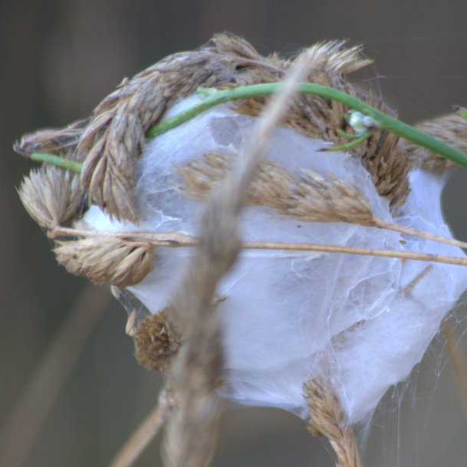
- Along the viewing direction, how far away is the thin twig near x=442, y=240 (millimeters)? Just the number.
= 117
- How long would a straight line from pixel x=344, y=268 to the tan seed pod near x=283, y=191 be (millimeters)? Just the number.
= 33
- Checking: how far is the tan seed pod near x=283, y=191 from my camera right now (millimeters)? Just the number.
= 120
